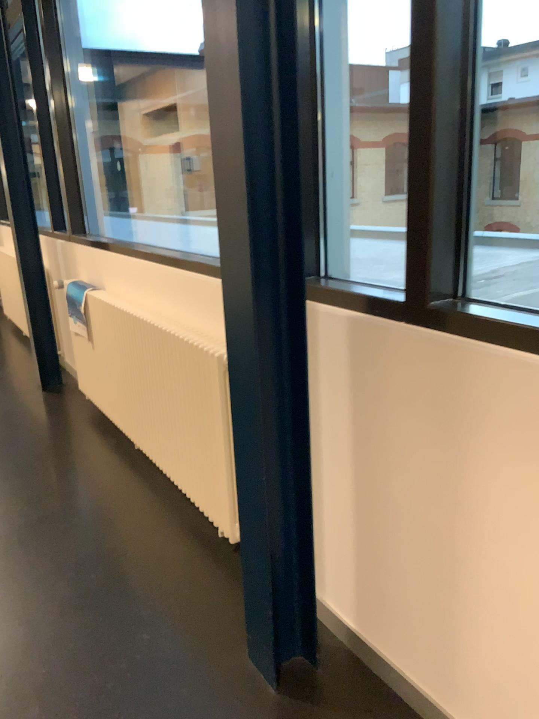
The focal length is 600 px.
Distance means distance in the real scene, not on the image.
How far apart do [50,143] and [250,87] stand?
325 centimetres

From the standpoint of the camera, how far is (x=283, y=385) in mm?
1571

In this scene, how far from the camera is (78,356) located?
4004mm

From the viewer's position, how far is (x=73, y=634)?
194 centimetres

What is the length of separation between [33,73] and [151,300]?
2.08m

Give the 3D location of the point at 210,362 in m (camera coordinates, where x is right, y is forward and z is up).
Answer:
(-0.21, 2.13, -0.04)

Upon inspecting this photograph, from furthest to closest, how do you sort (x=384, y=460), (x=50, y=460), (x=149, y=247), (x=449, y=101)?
(x=50, y=460)
(x=149, y=247)
(x=384, y=460)
(x=449, y=101)

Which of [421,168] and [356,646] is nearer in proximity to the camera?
[421,168]

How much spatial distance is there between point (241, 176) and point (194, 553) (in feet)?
5.13

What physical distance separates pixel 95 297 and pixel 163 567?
68.2 inches

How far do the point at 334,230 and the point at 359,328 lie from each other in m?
0.39

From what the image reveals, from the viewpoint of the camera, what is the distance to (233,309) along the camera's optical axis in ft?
4.73

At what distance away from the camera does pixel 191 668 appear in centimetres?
179

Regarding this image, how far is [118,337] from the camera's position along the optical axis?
3115mm

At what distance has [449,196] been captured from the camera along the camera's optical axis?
4.27 feet

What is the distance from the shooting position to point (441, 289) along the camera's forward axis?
1.37m

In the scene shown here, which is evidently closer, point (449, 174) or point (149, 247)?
point (449, 174)

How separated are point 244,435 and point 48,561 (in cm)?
123

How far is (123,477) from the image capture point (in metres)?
2.96

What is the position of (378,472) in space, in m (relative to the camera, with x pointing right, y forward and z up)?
(0.30, 1.60, -0.32)

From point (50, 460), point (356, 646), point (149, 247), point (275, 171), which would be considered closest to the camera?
point (275, 171)

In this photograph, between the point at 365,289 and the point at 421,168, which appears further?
the point at 365,289

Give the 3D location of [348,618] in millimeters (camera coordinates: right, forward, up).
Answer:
(247, 1856, -825)
